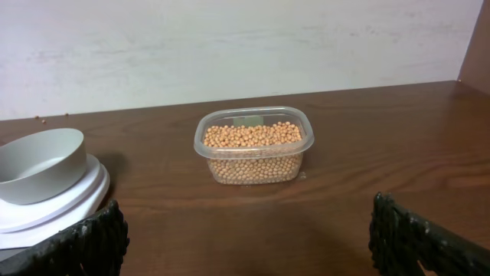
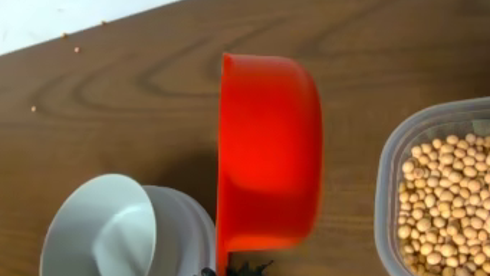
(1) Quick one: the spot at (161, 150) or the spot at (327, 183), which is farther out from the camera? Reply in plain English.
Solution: The spot at (161, 150) is further.
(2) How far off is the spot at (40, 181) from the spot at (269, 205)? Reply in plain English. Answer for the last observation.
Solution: approx 520 millimeters
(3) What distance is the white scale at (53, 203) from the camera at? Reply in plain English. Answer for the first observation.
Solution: Depth: 296 millimeters.
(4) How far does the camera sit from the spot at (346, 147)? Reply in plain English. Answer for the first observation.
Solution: Its depth is about 412 millimeters.
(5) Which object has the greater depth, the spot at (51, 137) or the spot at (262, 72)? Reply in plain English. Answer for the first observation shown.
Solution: That's the spot at (262, 72).
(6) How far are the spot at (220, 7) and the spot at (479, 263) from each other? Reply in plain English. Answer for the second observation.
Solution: Estimated: 368 millimeters.
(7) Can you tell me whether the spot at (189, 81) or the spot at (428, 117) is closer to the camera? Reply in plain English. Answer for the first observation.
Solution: The spot at (428, 117) is closer to the camera.
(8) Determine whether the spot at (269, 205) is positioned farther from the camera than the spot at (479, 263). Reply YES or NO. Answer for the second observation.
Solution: NO
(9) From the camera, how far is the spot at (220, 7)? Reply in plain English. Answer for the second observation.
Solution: 514 millimeters or so.
